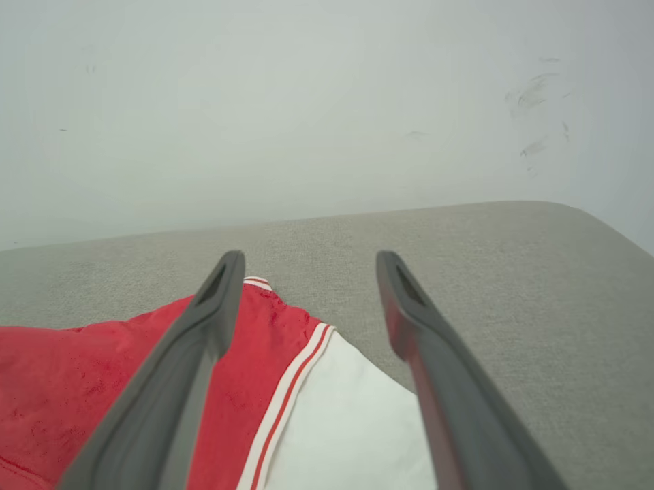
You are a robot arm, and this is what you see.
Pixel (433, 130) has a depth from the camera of 58 centimeters.
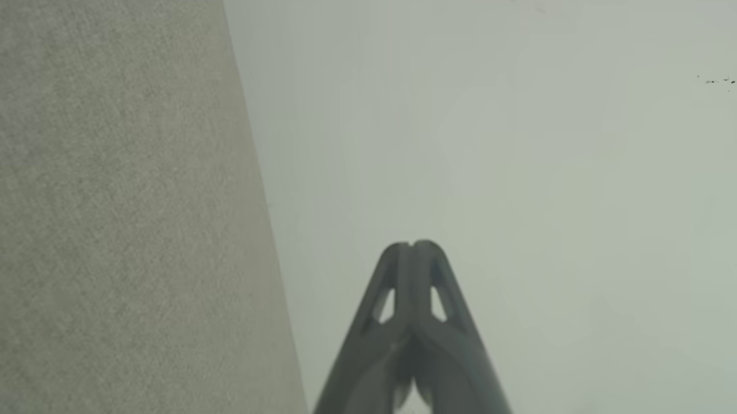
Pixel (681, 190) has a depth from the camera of 61 centimeters.
